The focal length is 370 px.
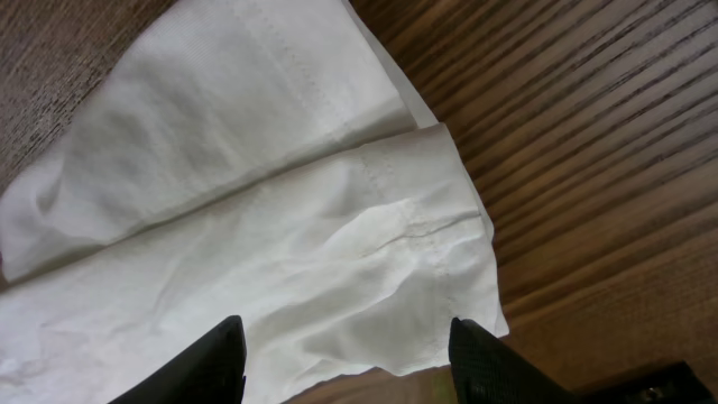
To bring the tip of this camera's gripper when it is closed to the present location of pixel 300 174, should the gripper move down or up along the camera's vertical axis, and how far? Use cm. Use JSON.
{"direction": "up", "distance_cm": 4.5}

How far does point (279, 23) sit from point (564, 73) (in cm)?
9.3

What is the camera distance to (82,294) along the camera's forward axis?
0.17m

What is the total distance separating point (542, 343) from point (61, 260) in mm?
239

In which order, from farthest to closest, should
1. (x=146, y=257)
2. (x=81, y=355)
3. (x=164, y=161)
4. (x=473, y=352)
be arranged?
(x=81, y=355) → (x=146, y=257) → (x=164, y=161) → (x=473, y=352)

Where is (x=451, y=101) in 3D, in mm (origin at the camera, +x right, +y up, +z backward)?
(33, 34, -125)

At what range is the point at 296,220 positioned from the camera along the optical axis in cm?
14.4

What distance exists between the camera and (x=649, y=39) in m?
0.11

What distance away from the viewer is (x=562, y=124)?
0.13m

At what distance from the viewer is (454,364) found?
0.302ft

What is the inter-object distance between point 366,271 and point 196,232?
0.07m

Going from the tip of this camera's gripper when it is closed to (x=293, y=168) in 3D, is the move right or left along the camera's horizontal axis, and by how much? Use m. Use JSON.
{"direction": "left", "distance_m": 0.023}

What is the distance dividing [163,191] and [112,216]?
2.8 centimetres

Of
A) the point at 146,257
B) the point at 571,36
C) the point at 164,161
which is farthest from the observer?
the point at 146,257

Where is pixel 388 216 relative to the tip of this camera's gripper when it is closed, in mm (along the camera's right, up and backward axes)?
(13, 29, -47)

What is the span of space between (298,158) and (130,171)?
0.216 feet

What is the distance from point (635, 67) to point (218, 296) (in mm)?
186

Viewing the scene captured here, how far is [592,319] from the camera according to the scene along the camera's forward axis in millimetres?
179

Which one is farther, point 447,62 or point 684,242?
point 684,242

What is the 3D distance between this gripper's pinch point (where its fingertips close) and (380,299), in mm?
72

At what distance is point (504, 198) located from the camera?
144 millimetres

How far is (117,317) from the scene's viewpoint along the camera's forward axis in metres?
0.18

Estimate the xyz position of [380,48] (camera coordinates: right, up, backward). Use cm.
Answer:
(0.8, 4.8, -11.5)

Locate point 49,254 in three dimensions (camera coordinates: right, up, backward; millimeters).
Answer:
(-138, -24, -162)

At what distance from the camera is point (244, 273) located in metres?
0.16

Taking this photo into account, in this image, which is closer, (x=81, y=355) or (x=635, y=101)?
(x=635, y=101)

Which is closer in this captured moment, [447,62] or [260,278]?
[447,62]
